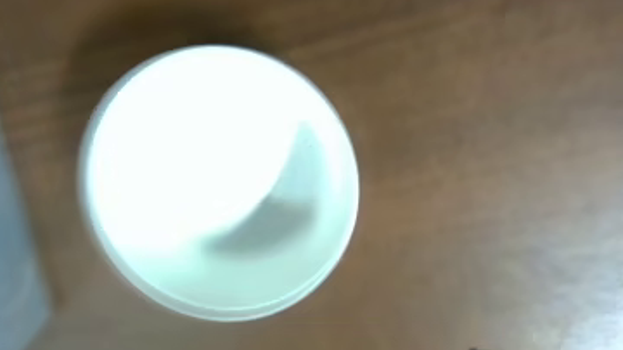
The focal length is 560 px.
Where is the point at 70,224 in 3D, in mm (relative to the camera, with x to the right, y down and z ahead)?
(-135, 27, 305)

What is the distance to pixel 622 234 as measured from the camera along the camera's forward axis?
11.42 inches

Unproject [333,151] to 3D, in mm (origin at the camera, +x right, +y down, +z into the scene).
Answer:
(10, -11, 272)

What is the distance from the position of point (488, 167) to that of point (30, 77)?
242 mm

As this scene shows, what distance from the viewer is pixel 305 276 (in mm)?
265

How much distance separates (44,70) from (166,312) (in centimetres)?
14.8

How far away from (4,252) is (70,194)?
0.05 m

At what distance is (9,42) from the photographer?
0.934ft

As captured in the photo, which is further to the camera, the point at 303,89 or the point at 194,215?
the point at 194,215

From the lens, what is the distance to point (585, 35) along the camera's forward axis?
271 mm

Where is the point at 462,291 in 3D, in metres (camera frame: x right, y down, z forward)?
(0.080, 0.062, 0.301)

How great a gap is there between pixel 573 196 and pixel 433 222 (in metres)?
0.07

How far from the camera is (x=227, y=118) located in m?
0.28

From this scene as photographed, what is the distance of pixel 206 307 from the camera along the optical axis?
0.855 feet

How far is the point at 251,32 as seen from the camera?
0.28 meters

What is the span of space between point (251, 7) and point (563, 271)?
0.21 metres

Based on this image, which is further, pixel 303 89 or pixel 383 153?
pixel 383 153

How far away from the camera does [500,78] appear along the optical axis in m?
0.28

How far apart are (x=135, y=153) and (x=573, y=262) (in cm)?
22.8

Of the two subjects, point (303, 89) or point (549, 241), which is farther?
point (549, 241)

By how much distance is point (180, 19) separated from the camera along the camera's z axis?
27.8 centimetres
